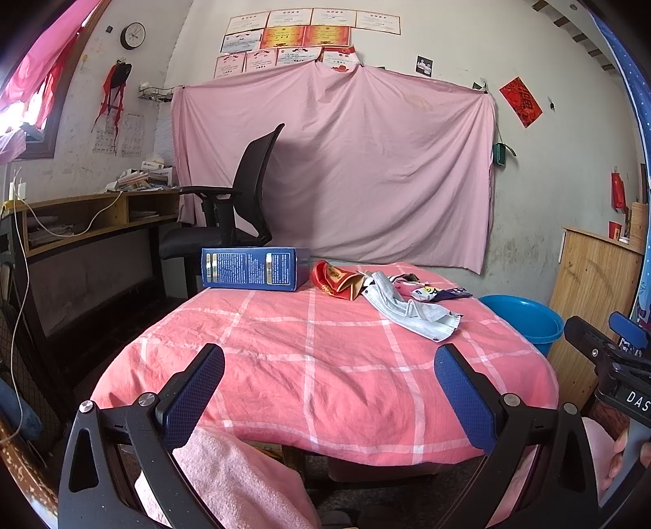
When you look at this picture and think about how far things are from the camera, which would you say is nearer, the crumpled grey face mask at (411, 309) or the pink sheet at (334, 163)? crumpled grey face mask
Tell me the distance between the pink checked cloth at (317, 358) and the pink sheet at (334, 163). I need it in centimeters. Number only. 114.5
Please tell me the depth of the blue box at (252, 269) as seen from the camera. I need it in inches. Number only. 16.6
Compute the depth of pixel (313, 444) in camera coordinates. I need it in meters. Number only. 0.192
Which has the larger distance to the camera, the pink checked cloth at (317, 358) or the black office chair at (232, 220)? black office chair
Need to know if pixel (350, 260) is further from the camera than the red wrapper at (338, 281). yes
